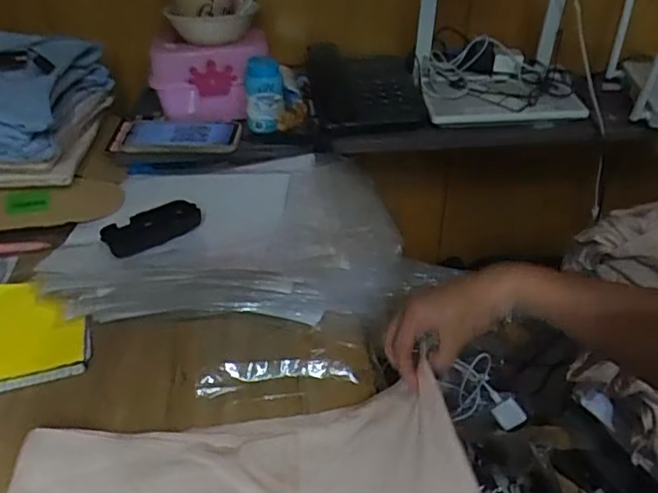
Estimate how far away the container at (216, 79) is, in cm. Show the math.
Opposite edges: (150, 53), (268, 53)
Real size ≈ 17.0 cm
Size in pixels = 268 − 150 = 118 px
Focal length ≈ 570 px
Distance from the camera = focal length × real size ÷ size in pixels = 570 × 17.0 ÷ 118 = 82.1 cm
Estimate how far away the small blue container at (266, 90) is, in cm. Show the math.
Opposite edges: (261, 55), (267, 133)
Real size ≈ 10.7 cm
Size in pixels = √((267 − 261)² + (133 − 55)²) = 78 px
Distance from the camera = focal length × real size ÷ size in pixels = 570 × 10.7 ÷ 78 = 78.2 cm
